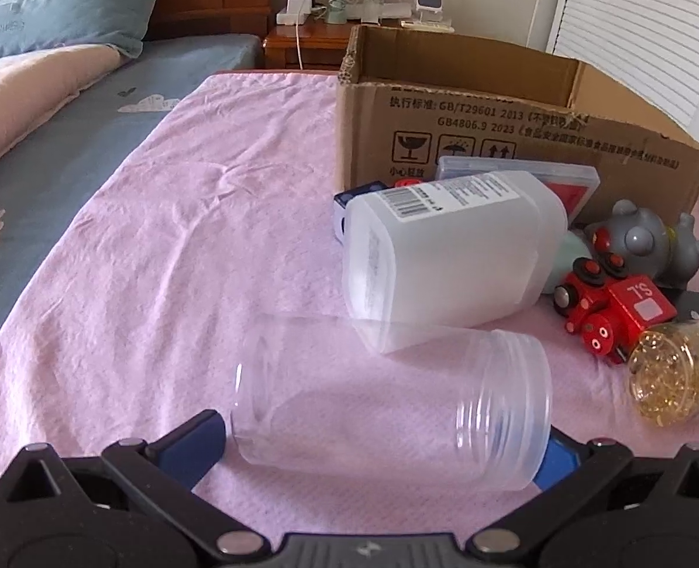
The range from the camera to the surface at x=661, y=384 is 15.0 centimeters.
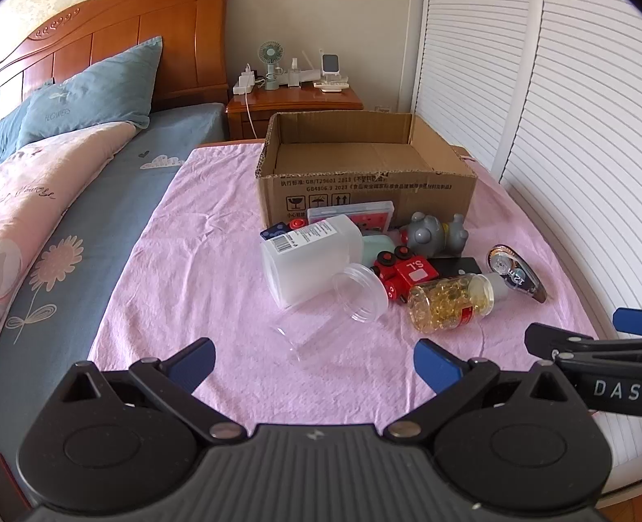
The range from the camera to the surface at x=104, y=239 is 47.2 centimeters.
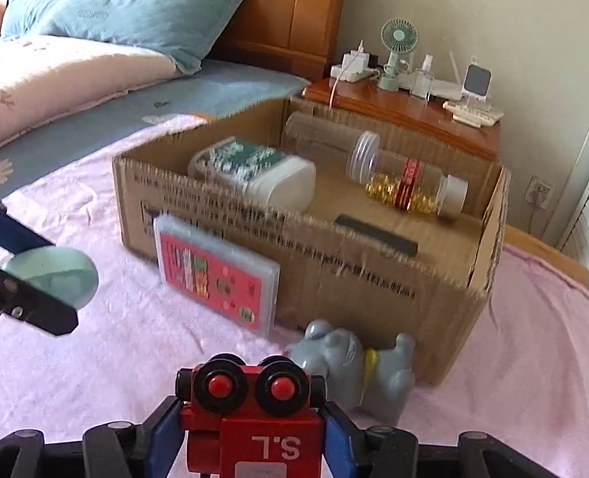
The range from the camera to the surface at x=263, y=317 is 25.1 centimeters.
